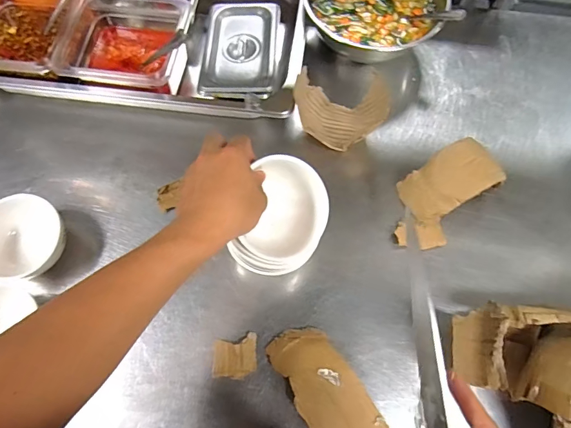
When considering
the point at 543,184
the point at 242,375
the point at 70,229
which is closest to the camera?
the point at 242,375

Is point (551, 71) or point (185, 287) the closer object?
point (185, 287)

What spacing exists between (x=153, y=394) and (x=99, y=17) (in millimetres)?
555

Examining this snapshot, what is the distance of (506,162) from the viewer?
60.1cm

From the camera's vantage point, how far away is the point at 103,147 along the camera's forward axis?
591mm

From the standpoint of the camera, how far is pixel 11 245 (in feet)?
1.649

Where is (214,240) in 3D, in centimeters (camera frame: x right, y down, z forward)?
(-6.1, 2.2, 33.9)

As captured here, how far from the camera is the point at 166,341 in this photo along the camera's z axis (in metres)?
0.494

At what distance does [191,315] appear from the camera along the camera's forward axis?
0.509 meters

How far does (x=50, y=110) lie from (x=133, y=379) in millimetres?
441

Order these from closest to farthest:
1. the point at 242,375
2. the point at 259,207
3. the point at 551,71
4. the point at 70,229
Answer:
1. the point at 259,207
2. the point at 242,375
3. the point at 70,229
4. the point at 551,71

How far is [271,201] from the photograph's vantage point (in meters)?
0.467

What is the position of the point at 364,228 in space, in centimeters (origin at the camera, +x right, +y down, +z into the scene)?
(10.5, 2.0, 55.5)

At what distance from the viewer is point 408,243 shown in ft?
1.783

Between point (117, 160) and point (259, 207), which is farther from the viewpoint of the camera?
point (117, 160)

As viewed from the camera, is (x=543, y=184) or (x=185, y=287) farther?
(x=543, y=184)

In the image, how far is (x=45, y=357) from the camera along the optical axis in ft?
0.842

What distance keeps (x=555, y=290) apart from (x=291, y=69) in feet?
1.478

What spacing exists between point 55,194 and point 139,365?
271 mm

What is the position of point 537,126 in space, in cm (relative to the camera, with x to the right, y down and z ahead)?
(37.2, -13.1, 62.3)

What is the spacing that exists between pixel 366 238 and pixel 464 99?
27.9 centimetres

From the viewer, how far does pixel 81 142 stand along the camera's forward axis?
59.4cm

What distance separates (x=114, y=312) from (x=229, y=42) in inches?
17.91
